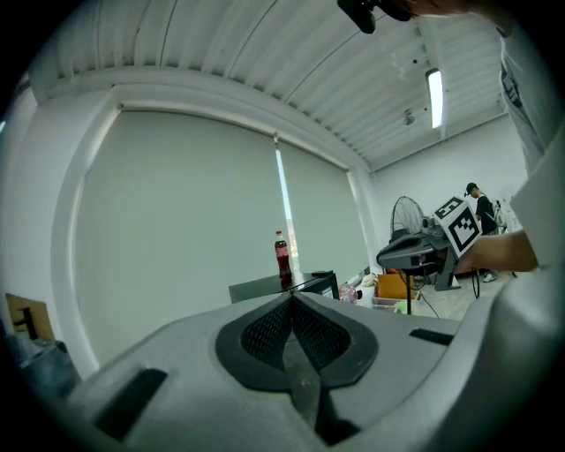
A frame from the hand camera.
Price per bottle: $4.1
Find the distance between point (389, 215) and point (267, 232). Use m. Answer in a sentence.
From point (389, 215) to point (267, 232) it is 2.97 m.
Estimate, in the real 3D scene, the distance from the point seen at (266, 287) to point (274, 111). Use m. Answer in a sentence.
From the point seen at (266, 287) to point (274, 111) it is 1.76 m.
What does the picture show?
A fisheye view from a grey gripper shows a bottle of dark drink in front of pale blinds, with a marker-covered device and a person off to the right.
What depth does the camera see the point seen at (266, 287) at? Use m. Answer in a sentence.
In camera coordinates, the point seen at (266, 287) has a depth of 0.54 m.
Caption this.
Gripper facing a bottle of dark drink
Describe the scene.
A wide-angle view looks over a grey gripper with dark textured fingers towards a bottle of dark drink with a red cap, standing in front of large pale blinds. On the right, someone's arm is close to the camera beside a grey device with black-and-white square markers, and a person in a dark cap and top stands further back near a large fan. The room has white walls and a ribbed white ceiling with a lit tube light.
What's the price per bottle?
$4.1
